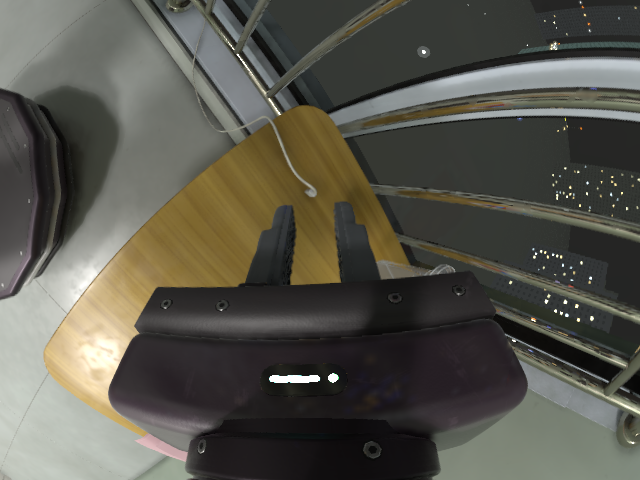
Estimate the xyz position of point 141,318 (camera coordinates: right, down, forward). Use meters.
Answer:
(-0.057, 0.025, 0.067)

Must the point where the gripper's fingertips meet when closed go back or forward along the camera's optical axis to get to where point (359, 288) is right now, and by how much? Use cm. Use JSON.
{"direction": "back", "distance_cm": 8.8}

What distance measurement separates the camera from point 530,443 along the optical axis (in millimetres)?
315

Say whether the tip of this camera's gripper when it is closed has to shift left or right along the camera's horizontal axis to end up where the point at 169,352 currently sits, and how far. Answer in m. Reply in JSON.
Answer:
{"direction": "left", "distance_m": 0.036}

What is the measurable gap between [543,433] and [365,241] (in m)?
0.68

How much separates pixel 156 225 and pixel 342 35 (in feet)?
1.04

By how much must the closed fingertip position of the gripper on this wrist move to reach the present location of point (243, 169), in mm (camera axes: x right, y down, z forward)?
(-92, -74, 144)

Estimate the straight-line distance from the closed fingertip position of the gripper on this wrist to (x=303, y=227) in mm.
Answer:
202

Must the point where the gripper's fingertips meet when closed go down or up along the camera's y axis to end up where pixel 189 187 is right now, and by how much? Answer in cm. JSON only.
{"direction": "up", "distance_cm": 4.8}

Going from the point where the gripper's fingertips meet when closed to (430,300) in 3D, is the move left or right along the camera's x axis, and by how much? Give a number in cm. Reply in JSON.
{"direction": "right", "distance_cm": 3.5}

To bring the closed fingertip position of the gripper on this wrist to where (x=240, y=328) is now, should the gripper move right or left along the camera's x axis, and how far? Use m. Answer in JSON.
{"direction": "left", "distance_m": 0.018}

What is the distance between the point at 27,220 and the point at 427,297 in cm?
67.4

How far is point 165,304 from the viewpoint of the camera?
72 millimetres

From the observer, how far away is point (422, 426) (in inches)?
1.60

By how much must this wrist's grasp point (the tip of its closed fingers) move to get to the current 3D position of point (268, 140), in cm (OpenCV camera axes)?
(-6.3, -11.3, 15.1)

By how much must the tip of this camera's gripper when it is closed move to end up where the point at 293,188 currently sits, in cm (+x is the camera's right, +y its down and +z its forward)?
(-3.2, -5.5, 18.2)

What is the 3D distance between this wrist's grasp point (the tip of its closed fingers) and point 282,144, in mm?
185

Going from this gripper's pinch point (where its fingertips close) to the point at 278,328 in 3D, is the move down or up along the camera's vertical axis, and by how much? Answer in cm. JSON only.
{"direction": "down", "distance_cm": 3.7}

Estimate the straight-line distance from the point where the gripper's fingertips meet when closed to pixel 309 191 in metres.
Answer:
0.18

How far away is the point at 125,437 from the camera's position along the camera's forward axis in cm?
67.6
